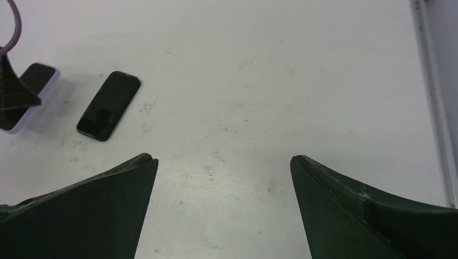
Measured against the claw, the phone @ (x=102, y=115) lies left.
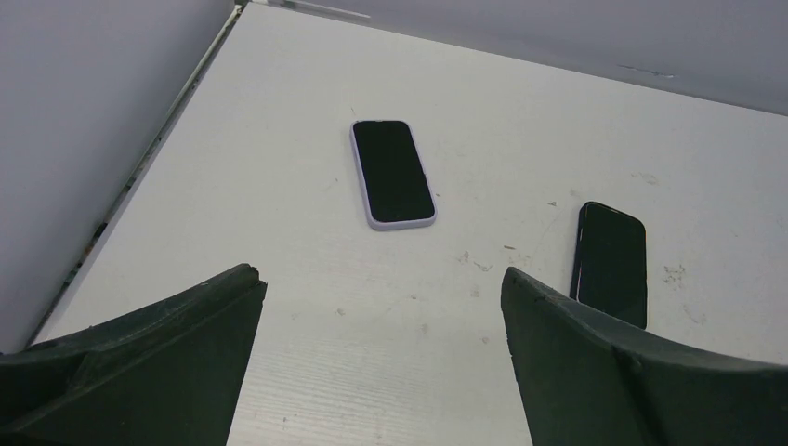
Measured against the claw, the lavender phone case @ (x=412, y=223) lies right.
